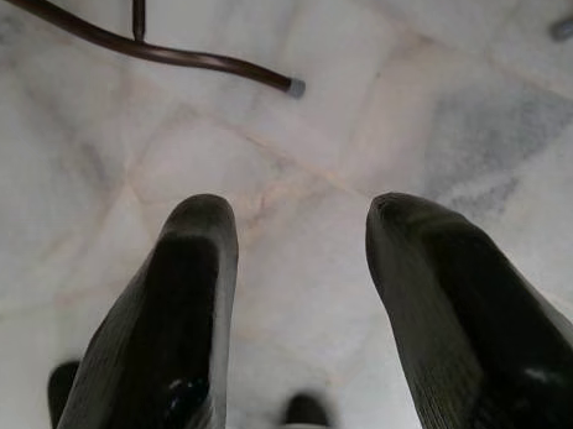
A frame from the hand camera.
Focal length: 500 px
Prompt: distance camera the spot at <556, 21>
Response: Around 0.722 m.

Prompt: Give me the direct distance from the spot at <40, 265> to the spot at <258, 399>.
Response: Around 0.363 m.

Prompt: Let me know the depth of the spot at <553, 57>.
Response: Around 0.710 m.

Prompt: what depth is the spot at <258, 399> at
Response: Around 0.649 m.

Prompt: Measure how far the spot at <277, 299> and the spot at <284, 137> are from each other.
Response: Around 0.226 m.

